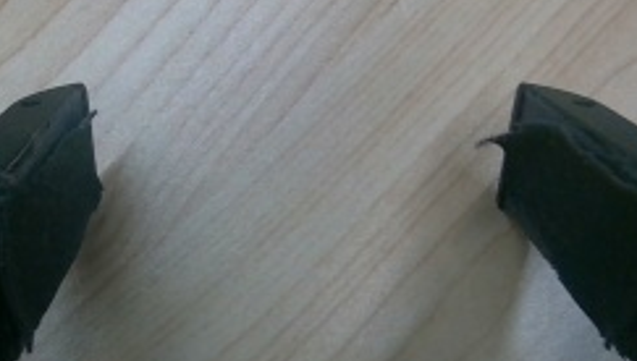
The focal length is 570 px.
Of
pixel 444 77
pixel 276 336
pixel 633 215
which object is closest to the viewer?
pixel 633 215

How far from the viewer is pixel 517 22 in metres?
0.123

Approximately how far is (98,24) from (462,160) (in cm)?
7.8

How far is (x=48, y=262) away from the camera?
0.074m

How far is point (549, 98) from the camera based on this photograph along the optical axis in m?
0.085

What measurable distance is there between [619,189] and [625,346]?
1.8cm

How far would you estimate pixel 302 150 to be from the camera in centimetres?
10.8

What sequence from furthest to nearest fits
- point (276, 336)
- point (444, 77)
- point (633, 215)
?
point (444, 77)
point (276, 336)
point (633, 215)

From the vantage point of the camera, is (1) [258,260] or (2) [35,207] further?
(1) [258,260]

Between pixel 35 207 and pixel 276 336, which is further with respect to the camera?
pixel 276 336

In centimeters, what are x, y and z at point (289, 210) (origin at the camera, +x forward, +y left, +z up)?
(10.4, 0.6, -0.5)

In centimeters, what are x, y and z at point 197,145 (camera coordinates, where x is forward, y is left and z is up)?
(10.6, 2.3, 0.7)

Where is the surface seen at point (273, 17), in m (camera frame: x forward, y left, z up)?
(0.118, 0.010, 0.035)

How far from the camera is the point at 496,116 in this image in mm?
115

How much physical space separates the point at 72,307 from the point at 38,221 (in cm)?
2.9

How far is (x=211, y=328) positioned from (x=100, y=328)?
0.060 feet

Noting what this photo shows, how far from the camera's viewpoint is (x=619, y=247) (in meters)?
0.068

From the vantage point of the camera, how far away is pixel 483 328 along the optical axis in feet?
0.333

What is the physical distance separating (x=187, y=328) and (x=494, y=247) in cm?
5.5

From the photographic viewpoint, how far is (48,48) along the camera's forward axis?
0.110 metres

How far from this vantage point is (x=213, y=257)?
0.100 m

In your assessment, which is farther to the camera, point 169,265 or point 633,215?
point 169,265

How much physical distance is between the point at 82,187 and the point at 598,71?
10.3 centimetres
